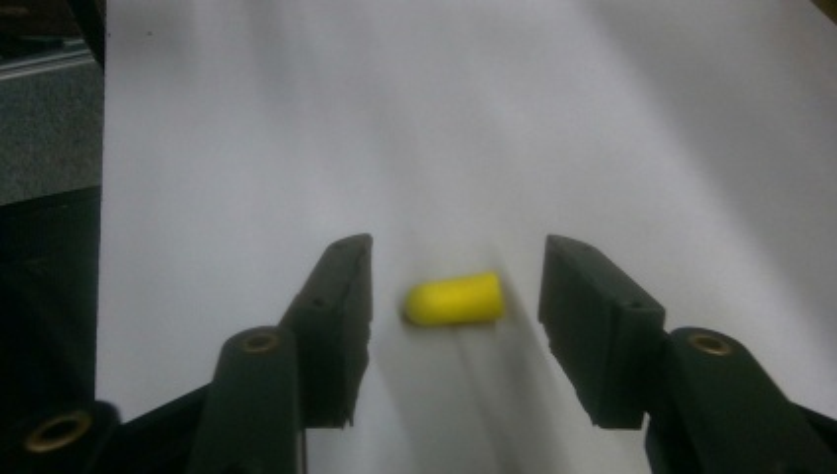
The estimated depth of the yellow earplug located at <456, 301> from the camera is 0.11 m.
